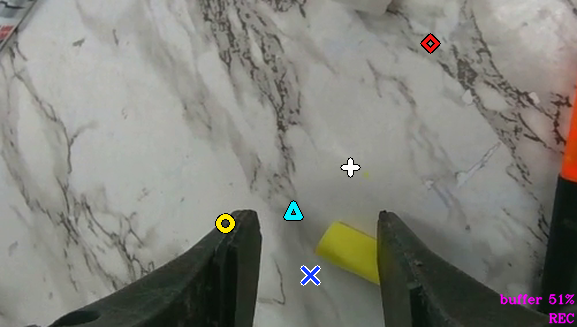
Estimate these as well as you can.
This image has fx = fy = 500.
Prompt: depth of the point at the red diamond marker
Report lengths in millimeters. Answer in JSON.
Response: {"result_mm": 140}

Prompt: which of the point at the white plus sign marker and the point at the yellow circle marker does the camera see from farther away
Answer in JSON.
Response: {"result": "point at the white plus sign marker"}

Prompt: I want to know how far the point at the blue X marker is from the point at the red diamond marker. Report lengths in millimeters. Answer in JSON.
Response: {"result_mm": 85}

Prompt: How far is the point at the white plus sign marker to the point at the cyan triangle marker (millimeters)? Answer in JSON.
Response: {"result_mm": 26}

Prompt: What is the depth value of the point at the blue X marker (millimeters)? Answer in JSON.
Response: {"result_mm": 169}

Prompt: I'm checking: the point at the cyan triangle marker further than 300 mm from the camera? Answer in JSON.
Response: {"result": false}

